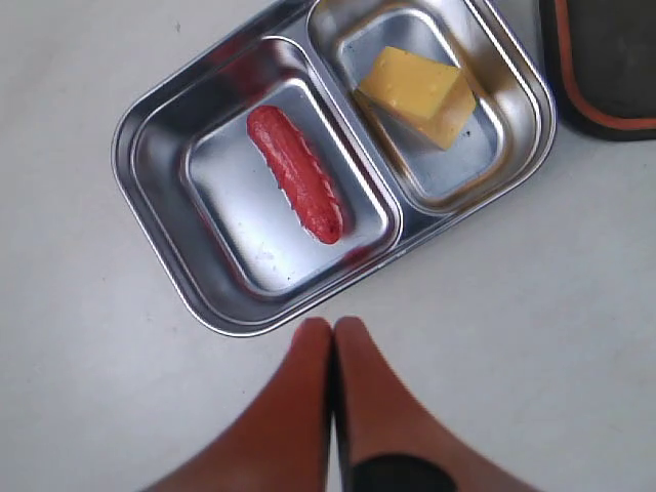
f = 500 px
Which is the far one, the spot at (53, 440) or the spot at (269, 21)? the spot at (53, 440)
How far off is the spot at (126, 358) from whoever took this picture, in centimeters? ~35.5 centimetres
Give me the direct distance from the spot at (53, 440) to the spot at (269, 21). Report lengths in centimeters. ~32.3 centimetres
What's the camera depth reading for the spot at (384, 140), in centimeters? ~32.6 centimetres
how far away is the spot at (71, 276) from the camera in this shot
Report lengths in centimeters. ~36.3 centimetres
